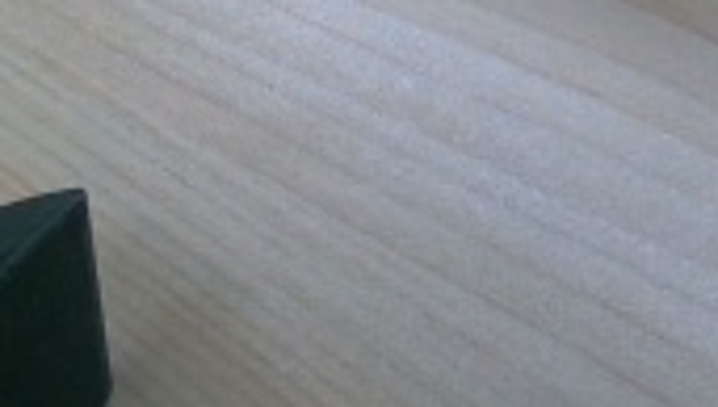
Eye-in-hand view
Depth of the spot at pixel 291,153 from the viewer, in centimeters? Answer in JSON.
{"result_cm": 10.9}

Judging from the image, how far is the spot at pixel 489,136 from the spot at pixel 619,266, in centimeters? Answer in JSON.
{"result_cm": 2.2}

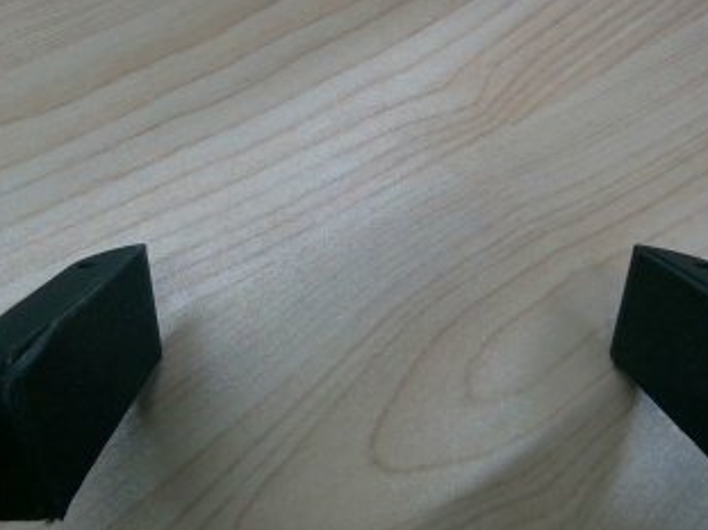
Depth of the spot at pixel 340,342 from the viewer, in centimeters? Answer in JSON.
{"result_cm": 9.9}

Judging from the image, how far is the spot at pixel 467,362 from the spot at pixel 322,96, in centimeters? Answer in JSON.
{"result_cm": 7.5}

